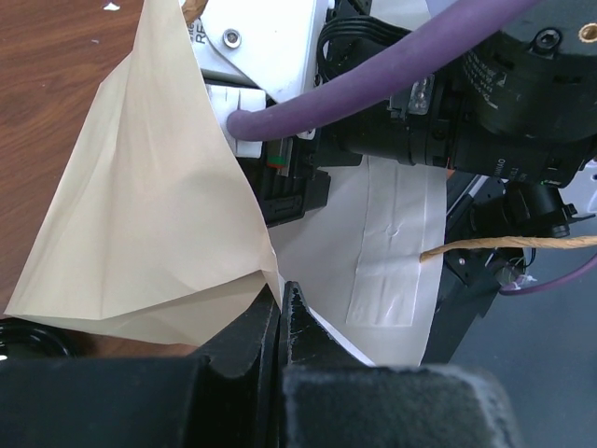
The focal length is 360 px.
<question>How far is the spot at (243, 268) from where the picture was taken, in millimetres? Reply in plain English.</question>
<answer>The spot at (243, 268) sits 119mm from the camera.</answer>
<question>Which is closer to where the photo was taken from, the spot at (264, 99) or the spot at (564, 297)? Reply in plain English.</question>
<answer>When the spot at (264, 99) and the spot at (564, 297) are compared by distance to the camera, the closer is the spot at (264, 99).</answer>
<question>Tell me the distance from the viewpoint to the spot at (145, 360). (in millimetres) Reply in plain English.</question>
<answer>Along the camera's viewing axis, the spot at (145, 360) is 34mm out.</answer>
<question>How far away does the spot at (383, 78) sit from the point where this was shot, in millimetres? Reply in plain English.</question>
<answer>The camera is separated from the spot at (383, 78) by 72mm.</answer>
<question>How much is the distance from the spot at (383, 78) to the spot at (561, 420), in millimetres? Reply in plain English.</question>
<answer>Measured in 3D, the distance from the spot at (383, 78) to the spot at (561, 420) is 612mm.</answer>
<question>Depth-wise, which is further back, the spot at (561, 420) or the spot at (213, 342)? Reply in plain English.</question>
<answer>In this photo, of the spot at (561, 420) and the spot at (213, 342), the more distant one is the spot at (561, 420).</answer>
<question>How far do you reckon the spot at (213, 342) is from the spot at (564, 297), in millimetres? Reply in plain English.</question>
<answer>The estimated distance from the spot at (564, 297) to the spot at (213, 342) is 662mm.</answer>
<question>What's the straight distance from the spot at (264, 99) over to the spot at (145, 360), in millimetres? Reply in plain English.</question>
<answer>A straight line from the spot at (264, 99) to the spot at (145, 360) would be 89mm long.</answer>
